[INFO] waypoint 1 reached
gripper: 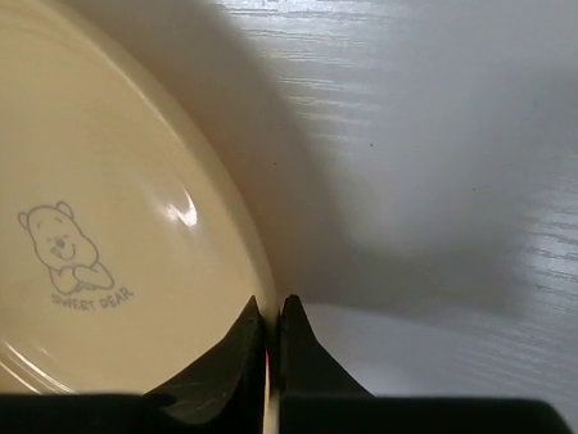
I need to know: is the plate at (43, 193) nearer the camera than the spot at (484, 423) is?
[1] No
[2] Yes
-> [1] No
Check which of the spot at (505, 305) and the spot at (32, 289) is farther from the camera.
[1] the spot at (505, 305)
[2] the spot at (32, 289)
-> [2] the spot at (32, 289)
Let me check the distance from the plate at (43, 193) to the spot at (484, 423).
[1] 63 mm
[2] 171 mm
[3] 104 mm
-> [2] 171 mm
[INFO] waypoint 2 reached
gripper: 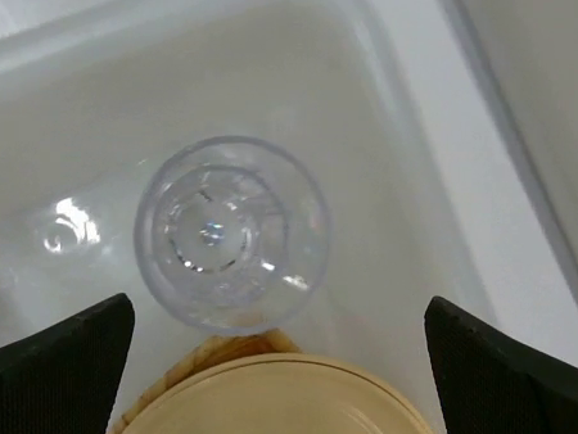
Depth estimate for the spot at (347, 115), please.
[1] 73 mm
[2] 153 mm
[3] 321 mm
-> [3] 321 mm
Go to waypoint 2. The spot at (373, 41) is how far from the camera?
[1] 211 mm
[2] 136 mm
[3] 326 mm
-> [3] 326 mm
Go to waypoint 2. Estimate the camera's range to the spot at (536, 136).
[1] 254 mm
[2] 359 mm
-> [2] 359 mm
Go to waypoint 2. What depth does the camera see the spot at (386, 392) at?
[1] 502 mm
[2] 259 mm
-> [2] 259 mm
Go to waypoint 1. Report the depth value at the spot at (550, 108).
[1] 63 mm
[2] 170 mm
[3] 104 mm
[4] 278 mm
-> [3] 104 mm
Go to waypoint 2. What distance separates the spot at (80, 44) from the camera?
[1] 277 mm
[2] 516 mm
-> [1] 277 mm
